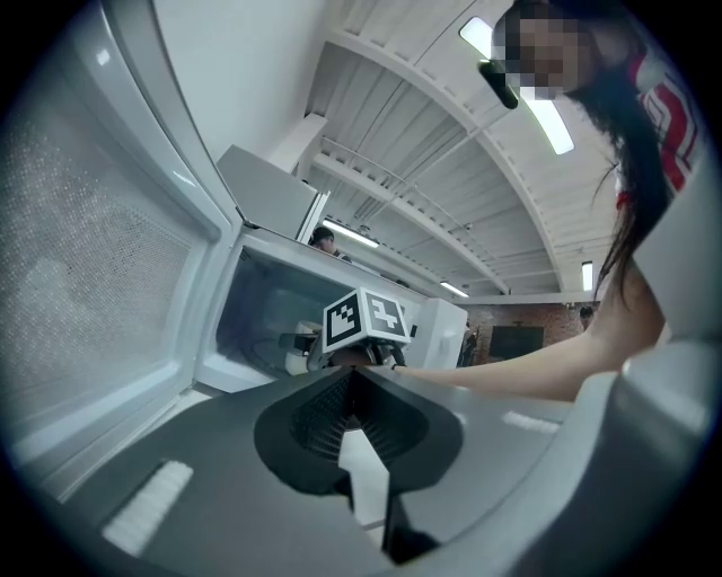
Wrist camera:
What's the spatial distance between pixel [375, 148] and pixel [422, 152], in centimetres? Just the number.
56.8
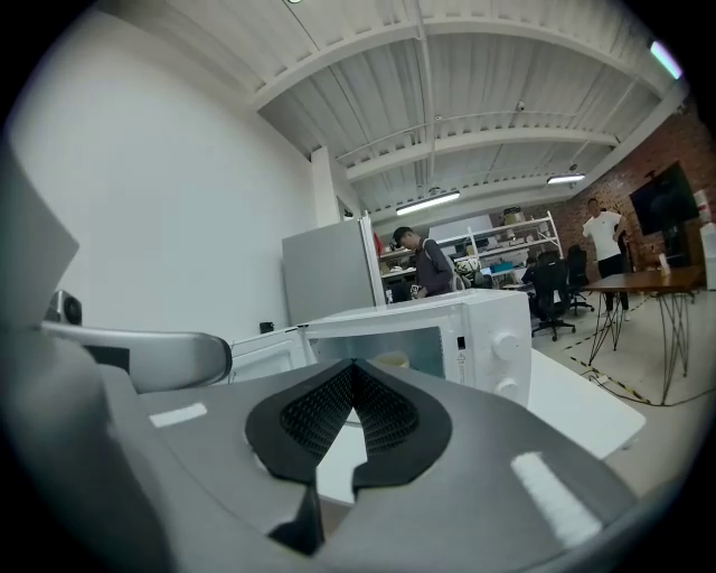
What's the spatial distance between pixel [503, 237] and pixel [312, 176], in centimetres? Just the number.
379.0
